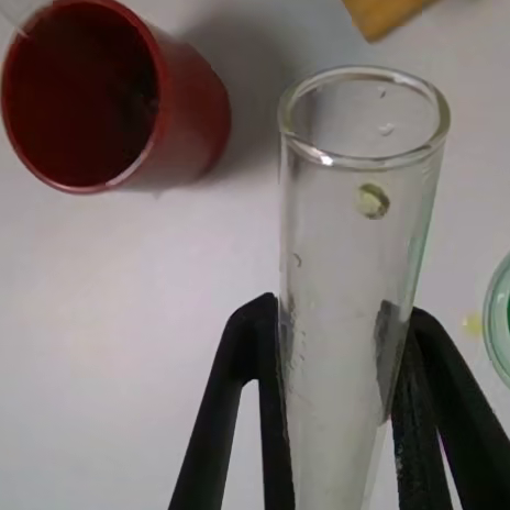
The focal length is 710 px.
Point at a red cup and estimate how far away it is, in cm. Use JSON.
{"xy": [112, 95], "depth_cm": 37.0}
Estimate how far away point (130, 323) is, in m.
0.416
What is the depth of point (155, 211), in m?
0.398
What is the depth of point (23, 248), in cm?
42.9
